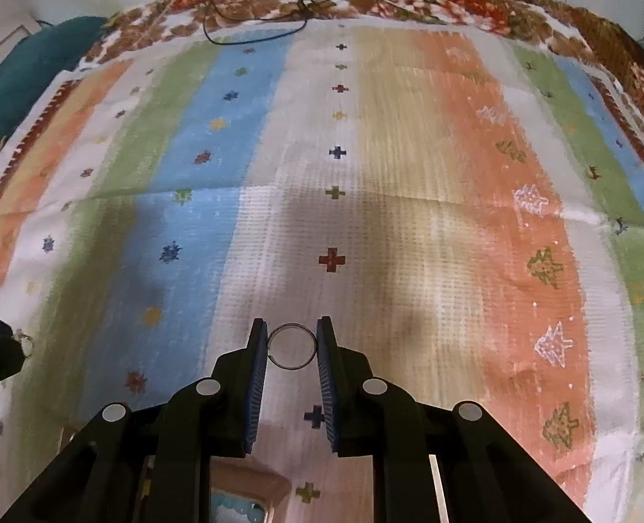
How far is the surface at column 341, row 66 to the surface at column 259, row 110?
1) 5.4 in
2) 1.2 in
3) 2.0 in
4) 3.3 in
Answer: 1)
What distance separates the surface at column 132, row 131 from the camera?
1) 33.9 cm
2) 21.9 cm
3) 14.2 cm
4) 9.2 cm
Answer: 1)
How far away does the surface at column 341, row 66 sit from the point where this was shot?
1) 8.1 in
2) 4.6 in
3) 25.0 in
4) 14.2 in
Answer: 4)
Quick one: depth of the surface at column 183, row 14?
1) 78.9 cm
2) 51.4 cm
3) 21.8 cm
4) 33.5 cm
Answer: 2)
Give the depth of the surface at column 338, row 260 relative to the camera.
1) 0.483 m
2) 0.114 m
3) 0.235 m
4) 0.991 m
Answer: 3)
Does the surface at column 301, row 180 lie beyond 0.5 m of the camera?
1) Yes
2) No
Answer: 2)
